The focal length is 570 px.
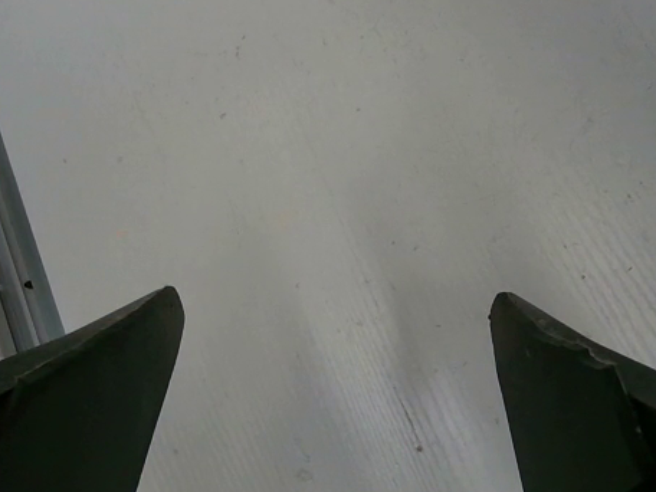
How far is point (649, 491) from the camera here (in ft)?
0.224

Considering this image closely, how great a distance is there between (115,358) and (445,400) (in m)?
0.158

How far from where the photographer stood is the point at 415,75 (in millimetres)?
254

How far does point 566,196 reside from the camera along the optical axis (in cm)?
22.5

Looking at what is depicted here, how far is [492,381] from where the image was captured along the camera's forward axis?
22.9cm

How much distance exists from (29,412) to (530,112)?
0.698ft

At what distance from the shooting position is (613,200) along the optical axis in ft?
0.716

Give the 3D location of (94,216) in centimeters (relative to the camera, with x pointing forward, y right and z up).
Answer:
(31.2, -12.7, 1.6)

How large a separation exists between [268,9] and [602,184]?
0.182 meters

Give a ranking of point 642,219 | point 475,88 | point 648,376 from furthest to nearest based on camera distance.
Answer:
1. point 475,88
2. point 642,219
3. point 648,376

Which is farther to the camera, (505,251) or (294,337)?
(294,337)

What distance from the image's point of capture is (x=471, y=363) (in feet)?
0.762

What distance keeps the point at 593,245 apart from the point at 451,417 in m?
0.092

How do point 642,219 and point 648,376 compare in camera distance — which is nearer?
point 648,376

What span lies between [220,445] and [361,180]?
0.142 metres

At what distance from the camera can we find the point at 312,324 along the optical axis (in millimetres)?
260

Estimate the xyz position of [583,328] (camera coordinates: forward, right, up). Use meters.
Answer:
(0.218, 0.101, -0.033)

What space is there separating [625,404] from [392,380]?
6.81 inches

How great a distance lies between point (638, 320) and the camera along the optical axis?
0.692 feet

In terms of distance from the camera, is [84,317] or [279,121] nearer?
[279,121]

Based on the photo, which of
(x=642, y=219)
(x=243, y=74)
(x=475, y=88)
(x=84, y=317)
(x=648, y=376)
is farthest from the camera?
(x=84, y=317)

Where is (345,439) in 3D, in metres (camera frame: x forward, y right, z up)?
(0.249, 0.008, -0.085)

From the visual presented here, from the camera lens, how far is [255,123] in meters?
0.282
